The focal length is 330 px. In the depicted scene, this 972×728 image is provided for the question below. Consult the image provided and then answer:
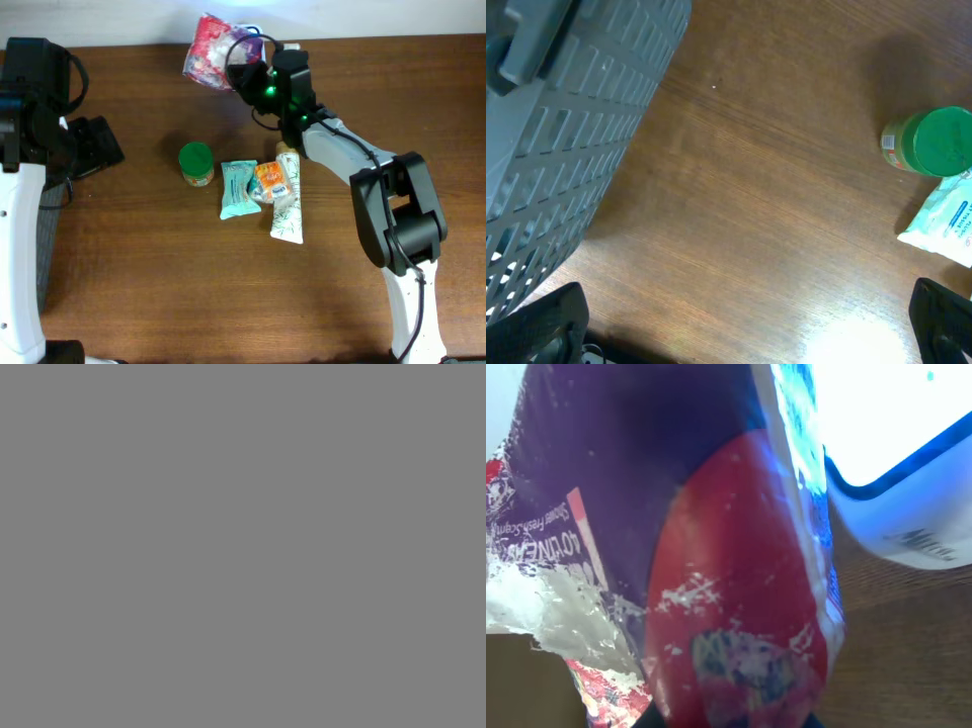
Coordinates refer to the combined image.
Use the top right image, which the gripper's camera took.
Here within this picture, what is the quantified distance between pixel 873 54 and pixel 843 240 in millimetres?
219

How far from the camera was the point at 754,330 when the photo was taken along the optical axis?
41.7 cm

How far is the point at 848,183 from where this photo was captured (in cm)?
38.3

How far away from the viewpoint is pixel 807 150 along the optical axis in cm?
38.1

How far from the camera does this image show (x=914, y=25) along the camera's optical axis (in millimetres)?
354

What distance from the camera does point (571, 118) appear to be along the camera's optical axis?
0.630 feet

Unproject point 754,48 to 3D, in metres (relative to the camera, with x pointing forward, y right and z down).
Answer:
(0.371, 0.030, -0.151)

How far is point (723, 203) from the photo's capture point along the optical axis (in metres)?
0.40

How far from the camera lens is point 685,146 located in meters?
0.39

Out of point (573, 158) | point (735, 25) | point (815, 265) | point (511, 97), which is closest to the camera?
point (511, 97)

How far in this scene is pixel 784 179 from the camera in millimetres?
388

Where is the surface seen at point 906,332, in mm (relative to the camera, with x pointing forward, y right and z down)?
(403, 227, 195)

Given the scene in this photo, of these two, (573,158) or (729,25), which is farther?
(729,25)

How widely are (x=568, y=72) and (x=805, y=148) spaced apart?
0.904 feet

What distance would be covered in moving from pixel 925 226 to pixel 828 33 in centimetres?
24.7

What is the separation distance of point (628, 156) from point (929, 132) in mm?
322

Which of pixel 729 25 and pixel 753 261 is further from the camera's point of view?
pixel 753 261

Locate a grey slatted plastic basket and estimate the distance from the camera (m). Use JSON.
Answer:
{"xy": [538, 151], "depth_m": 0.177}
